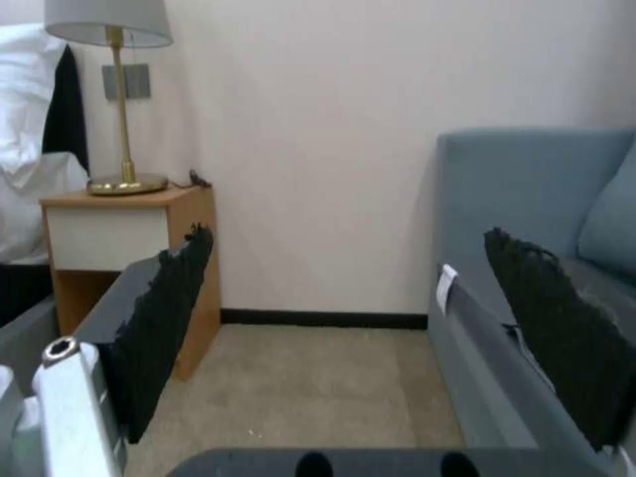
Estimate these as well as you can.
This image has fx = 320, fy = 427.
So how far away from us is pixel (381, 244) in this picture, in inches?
approx. 48.4 inches
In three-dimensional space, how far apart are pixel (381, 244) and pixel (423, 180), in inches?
approx. 9.2 inches
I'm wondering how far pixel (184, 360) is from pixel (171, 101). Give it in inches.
approx. 28.3 inches
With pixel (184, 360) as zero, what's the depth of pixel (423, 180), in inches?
approx. 6.1 inches
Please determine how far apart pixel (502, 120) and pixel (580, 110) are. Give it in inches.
approx. 9.9 inches
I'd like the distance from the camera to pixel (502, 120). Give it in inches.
approx. 43.9 inches
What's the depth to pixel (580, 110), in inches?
approx. 42.7 inches
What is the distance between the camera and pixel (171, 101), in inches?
approx. 47.6 inches
